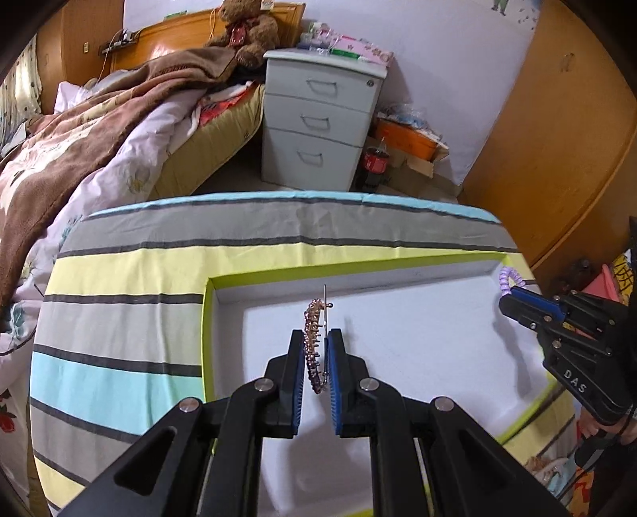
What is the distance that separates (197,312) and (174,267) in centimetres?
4.5

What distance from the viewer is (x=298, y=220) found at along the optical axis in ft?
0.701

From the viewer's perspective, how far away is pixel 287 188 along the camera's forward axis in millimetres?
1001

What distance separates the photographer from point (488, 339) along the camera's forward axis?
0.580 ft

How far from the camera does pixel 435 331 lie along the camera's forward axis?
0.174 metres

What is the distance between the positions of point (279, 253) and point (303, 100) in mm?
744

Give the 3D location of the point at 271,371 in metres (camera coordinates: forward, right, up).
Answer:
(0.090, -0.017, -0.038)

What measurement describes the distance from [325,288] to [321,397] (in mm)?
74

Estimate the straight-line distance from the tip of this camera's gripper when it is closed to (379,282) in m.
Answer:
0.076

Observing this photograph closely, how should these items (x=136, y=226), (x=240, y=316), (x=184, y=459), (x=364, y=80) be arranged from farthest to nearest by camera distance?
(x=364, y=80), (x=136, y=226), (x=240, y=316), (x=184, y=459)

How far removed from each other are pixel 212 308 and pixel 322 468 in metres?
0.117

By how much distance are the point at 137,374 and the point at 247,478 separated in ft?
0.431

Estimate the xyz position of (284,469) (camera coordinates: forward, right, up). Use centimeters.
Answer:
(10.8, -1.8, -11.3)

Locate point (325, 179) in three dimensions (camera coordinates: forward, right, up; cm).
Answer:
(93.2, 4.3, 38.0)

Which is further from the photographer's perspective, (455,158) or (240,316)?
(455,158)

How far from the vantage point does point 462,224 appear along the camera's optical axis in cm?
26.1

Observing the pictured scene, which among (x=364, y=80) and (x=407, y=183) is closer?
(x=364, y=80)

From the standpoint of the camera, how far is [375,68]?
573 mm

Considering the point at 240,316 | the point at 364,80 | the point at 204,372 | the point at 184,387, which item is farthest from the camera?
the point at 364,80

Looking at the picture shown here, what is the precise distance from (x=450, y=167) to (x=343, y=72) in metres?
0.874

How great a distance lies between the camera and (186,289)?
162 mm

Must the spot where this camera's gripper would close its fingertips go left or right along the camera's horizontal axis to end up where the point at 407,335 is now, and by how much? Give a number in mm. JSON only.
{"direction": "right", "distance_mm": 68}

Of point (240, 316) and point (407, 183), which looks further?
point (407, 183)

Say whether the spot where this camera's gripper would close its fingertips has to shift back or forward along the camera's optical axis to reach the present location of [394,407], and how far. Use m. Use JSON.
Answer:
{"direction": "back", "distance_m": 0.064}

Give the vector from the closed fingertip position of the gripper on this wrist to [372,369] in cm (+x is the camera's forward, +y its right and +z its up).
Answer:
(2.0, 3.9, -2.9)

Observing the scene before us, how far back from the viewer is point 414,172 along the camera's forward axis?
3.211 ft

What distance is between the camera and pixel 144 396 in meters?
0.115
